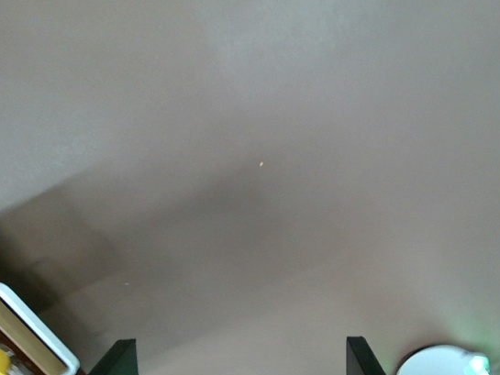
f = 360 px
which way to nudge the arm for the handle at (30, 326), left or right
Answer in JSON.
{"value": "left"}
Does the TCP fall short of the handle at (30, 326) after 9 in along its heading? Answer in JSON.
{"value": true}
